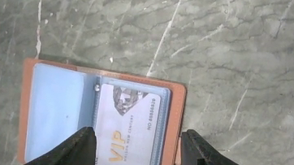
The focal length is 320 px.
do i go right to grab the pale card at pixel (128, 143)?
No
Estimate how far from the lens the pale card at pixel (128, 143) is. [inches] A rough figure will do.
10
